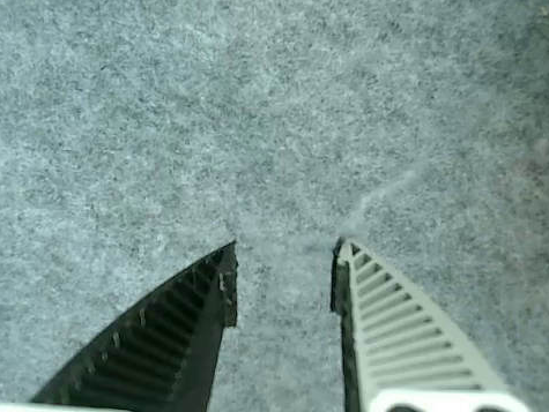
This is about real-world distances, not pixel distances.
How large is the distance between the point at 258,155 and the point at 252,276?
0.037 metres

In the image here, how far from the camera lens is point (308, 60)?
6.14 inches

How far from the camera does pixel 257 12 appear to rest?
0.154 meters

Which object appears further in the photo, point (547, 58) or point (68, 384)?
point (547, 58)

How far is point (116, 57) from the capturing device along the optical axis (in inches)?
6.12

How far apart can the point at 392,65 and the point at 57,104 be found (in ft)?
0.336

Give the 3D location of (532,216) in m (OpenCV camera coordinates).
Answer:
(0.079, 0.003, 0.162)

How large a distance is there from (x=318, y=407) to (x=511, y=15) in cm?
13.3

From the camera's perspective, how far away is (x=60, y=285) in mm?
162

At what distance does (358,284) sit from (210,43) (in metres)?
0.087

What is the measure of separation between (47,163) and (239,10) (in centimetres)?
7.5

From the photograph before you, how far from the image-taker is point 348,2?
0.154m

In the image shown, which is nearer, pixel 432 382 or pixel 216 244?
pixel 432 382

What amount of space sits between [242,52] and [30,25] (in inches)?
2.53

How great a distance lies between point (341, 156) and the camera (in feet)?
0.521

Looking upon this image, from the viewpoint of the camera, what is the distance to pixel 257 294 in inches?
6.39

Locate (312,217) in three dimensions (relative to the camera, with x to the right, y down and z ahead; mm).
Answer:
(12, 4, 161)

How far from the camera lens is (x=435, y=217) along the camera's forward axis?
0.162 metres

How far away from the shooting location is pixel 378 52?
15.6cm

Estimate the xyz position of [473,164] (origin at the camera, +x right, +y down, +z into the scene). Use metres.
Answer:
(0.060, -0.013, 0.160)

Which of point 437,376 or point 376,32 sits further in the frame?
point 376,32
